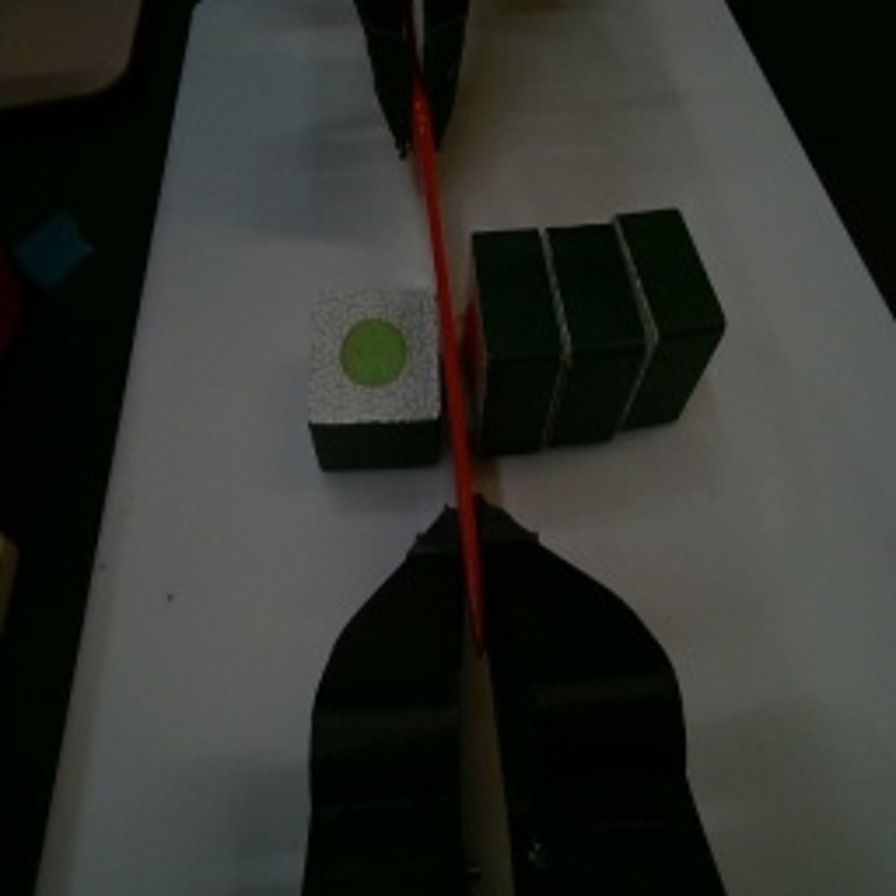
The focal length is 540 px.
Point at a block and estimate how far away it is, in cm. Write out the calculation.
Pixel: (376, 393)
Edges: (313, 379), (439, 379)
Size in the image = 439 − 313 = 126 px
Physical size ≈ 3.4 cm
Distance = focal length × physical size ÷ size in the image = 540 × 3.4 ÷ 126 = 14.6 cm
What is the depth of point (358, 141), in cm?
21.2
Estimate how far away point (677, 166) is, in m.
0.212
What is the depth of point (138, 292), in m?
0.183
